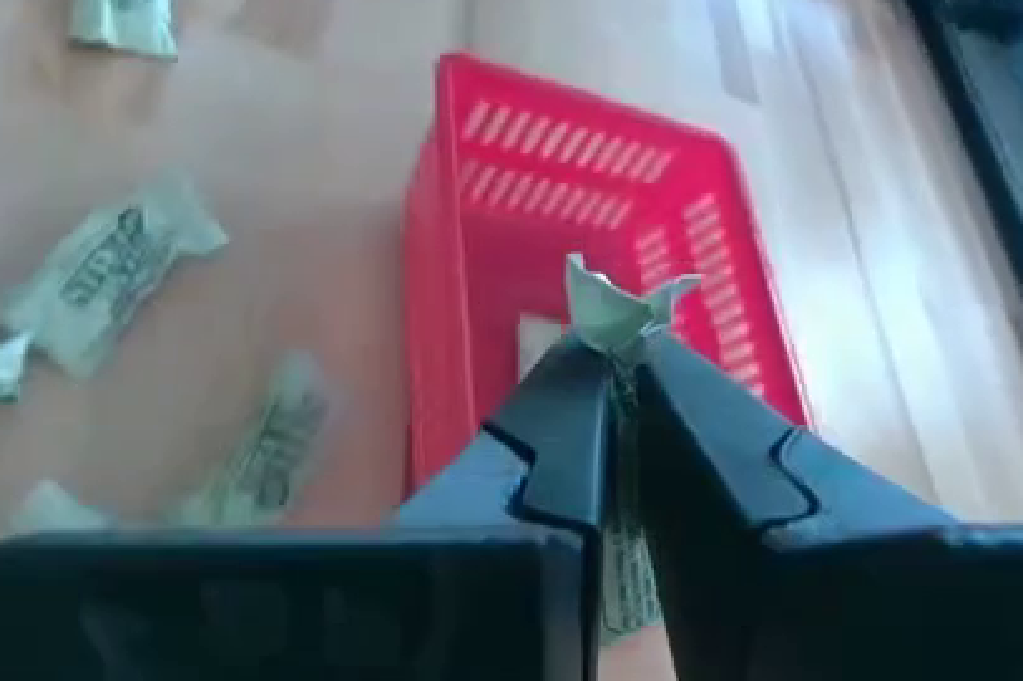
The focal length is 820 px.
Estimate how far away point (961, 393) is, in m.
0.38
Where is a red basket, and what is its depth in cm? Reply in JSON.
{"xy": [556, 174], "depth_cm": 27.6}
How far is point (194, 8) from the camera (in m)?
0.27
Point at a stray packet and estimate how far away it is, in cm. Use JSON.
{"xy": [76, 300], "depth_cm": 19.4}
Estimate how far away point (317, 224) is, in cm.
24.9
